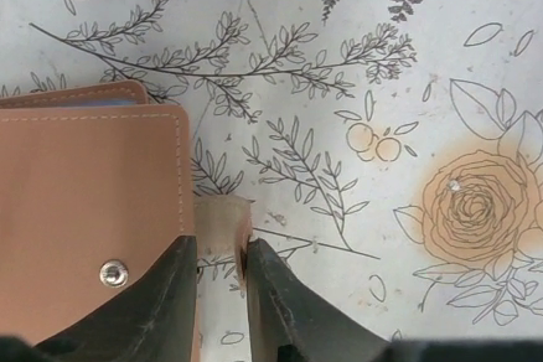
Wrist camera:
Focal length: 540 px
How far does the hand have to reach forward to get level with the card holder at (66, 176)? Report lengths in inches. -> 1.0 in
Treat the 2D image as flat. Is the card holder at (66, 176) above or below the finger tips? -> above
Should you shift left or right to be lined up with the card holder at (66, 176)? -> left
